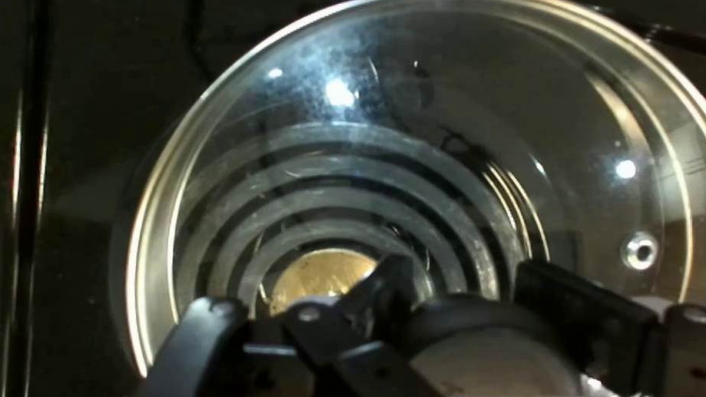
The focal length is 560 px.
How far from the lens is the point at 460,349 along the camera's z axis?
0.425 ft

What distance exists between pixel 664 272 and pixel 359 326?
0.136 metres

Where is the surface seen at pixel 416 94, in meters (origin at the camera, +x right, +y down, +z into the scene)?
(0.022, -0.036, 0.198)

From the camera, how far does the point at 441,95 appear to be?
0.198 m

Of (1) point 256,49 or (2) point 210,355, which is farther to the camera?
(1) point 256,49

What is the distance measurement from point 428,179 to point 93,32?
0.129 meters

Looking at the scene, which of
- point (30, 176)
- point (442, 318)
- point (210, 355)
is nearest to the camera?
point (210, 355)

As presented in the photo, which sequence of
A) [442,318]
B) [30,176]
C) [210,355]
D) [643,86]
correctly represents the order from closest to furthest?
[210,355] < [442,318] < [643,86] < [30,176]

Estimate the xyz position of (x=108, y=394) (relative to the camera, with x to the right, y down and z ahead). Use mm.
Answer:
(-106, 85, 242)

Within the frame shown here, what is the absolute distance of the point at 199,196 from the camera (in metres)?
0.211

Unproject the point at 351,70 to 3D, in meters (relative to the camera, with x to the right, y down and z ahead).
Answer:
(-0.001, -0.044, 0.197)

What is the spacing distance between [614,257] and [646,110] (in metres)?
0.054

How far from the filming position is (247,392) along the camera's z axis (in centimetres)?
9.6

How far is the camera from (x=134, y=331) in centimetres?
22.3

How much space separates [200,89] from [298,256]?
0.233ft

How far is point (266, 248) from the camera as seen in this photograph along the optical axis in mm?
214

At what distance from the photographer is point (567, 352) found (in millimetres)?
134

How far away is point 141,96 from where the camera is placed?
0.685 ft

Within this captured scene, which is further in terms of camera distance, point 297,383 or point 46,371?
point 46,371

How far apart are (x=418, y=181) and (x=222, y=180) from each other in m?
0.072

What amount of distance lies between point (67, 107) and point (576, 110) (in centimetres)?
18.3

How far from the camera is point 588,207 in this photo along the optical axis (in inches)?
8.05

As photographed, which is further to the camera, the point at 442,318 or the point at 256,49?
the point at 256,49
